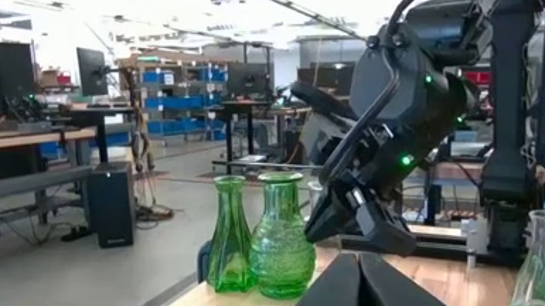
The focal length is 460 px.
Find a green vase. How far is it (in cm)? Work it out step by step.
Location: (283, 254)
Opposite edges: (282, 172), (282, 298)
Size in the image = 298 - 172 = 126 px
Physical size ~ 13.9 cm
Depth = focal length * physical size / size in the image = 460 * 13.9 / 126 = 50.7 cm
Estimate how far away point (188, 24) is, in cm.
515.8
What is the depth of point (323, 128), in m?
0.401
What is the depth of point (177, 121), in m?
5.388
